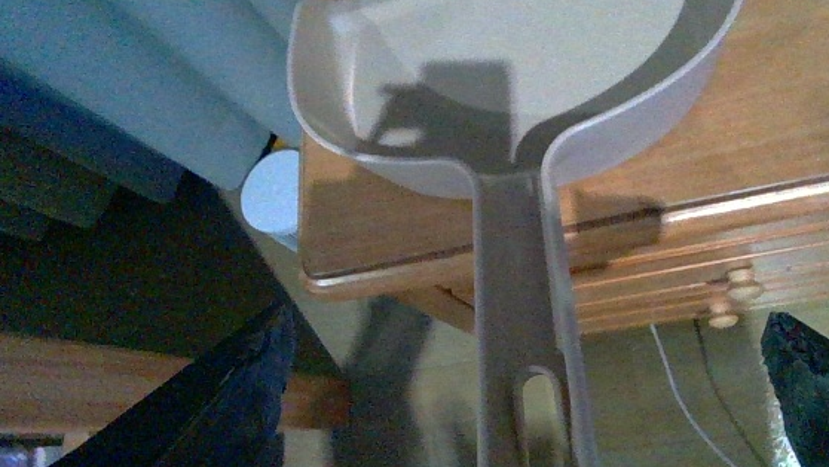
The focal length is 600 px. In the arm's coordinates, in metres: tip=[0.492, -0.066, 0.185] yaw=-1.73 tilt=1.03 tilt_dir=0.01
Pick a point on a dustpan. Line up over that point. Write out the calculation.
Dustpan: at (519, 31)
Spot straight below the gripper: (568, 401)
Offset right in the image ≈ -0.021 m
Offset up in the image ≈ 0.201 m
Image right, in the arm's axes = (cos(yaw), sin(yaw)) = (cos(-1.73), sin(-1.73)) = (-0.159, -0.987)
Image up, in the arm's axes = (-sin(yaw), cos(yaw)) = (0.987, -0.159)
Move = offset right × image right + offset up × image up = -0.021 × (-0.159, -0.987) + 0.201 × (0.987, -0.159) = (0.202, -0.011) m
Goal = tip + move = (0.492, -0.066) + (0.202, -0.011) = (0.694, -0.077) m
Length of the move = √(0.202² + (-0.011)²) = 0.202 m
Already lined up (within 0.02 m)? 0.202 ≥ 0.02, so no
